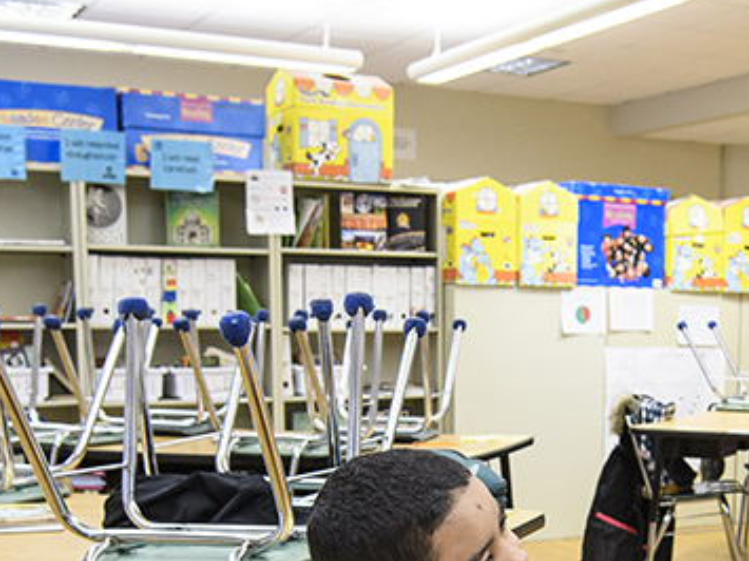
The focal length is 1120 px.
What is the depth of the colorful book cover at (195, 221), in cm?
504.3
